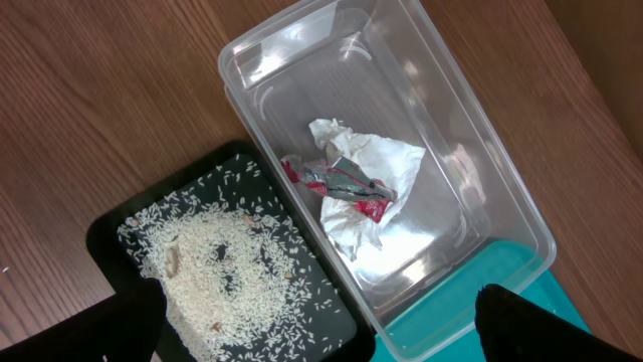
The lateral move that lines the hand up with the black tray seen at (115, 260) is 22 centimeters left.
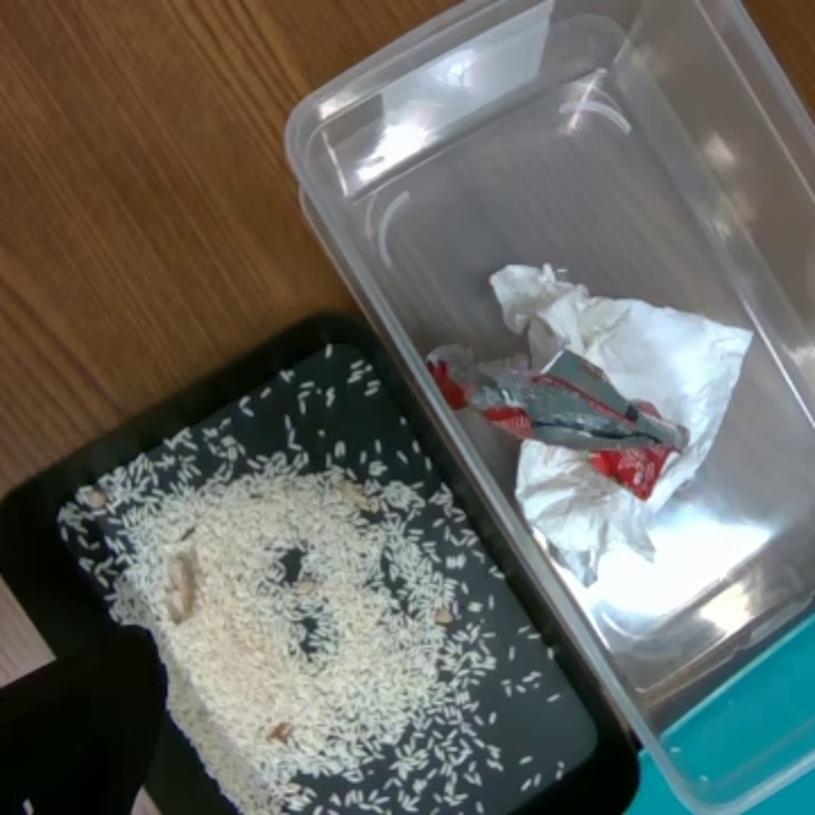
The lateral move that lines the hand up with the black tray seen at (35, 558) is 22 centimeters left.
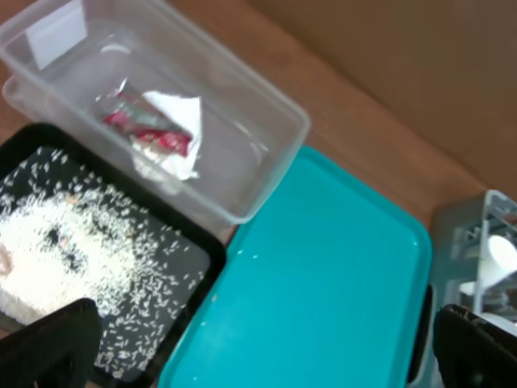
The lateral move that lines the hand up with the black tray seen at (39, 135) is 27 centimeters left.
